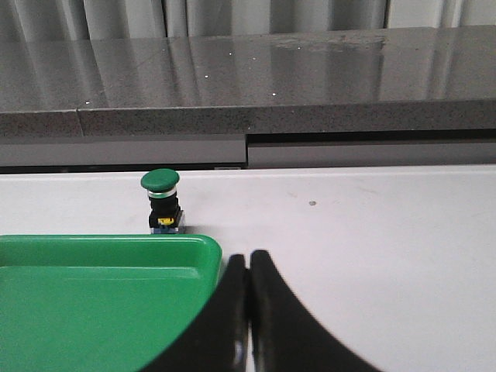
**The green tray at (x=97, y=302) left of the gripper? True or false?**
true

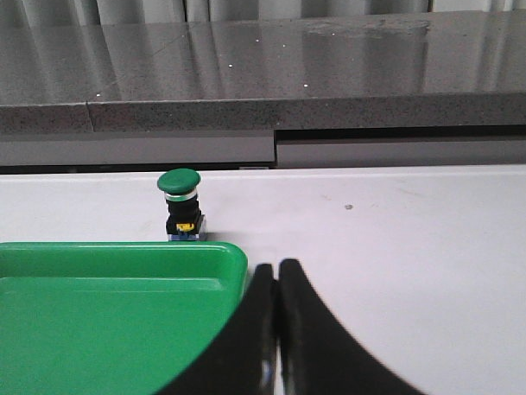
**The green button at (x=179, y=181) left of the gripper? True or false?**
true

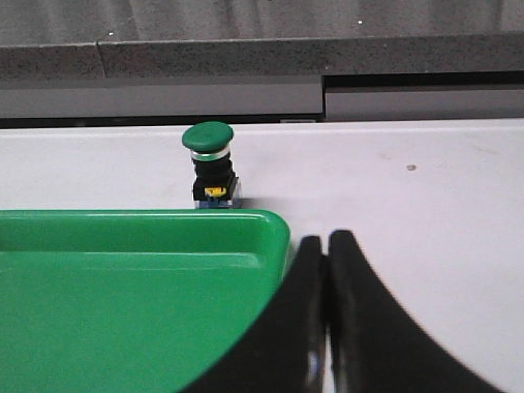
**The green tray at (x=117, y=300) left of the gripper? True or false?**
true

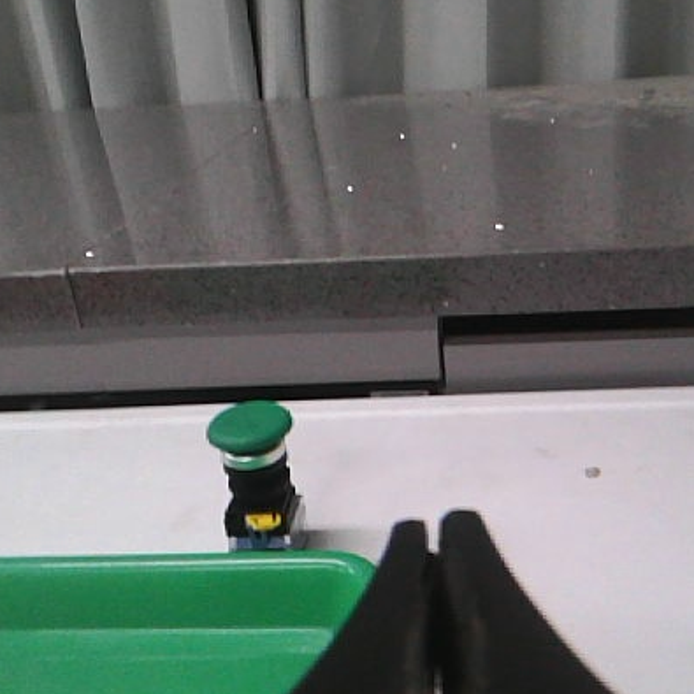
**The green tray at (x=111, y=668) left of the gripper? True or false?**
true

